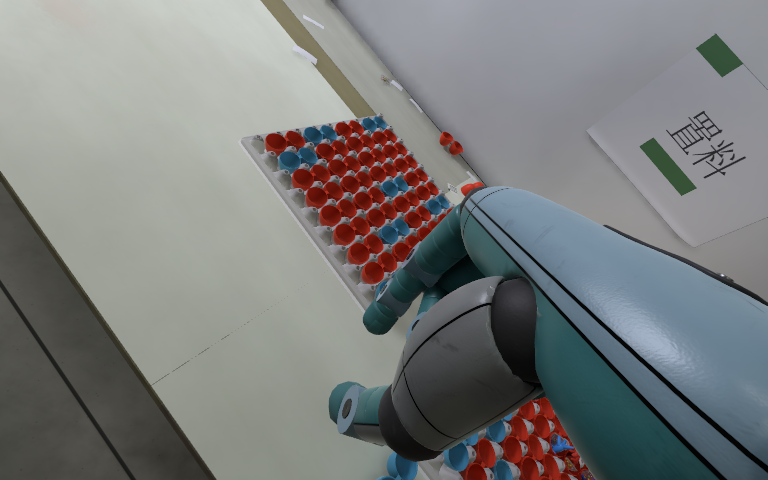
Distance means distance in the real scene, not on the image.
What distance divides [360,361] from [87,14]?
1.870ft

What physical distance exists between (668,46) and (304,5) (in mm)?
723

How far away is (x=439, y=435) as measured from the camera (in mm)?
99

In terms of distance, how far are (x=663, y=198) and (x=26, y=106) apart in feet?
3.082

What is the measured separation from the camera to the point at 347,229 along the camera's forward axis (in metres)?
0.482

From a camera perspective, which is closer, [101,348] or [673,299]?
[673,299]

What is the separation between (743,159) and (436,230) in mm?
702

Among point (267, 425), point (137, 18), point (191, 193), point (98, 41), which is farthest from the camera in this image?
point (137, 18)

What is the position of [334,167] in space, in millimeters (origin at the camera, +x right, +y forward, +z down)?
(-79, 544, -115)

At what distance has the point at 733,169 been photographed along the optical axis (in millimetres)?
572

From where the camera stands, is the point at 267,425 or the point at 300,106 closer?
the point at 267,425

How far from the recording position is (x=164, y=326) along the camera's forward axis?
32.1 centimetres

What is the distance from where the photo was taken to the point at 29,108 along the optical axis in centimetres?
35.1

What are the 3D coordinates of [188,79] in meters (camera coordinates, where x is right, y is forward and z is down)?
(-0.278, 0.486, -0.228)

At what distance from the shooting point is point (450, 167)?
0.782m

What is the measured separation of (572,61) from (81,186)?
77.3 centimetres

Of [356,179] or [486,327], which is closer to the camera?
[486,327]

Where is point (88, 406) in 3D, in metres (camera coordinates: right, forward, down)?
(-0.697, 0.806, 0.393)

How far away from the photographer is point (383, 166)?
0.593m

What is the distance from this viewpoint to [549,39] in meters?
0.648

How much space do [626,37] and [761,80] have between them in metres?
0.200

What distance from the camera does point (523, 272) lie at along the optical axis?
8.8cm

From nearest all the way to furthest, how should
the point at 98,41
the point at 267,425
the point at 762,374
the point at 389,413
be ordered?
1. the point at 762,374
2. the point at 389,413
3. the point at 267,425
4. the point at 98,41
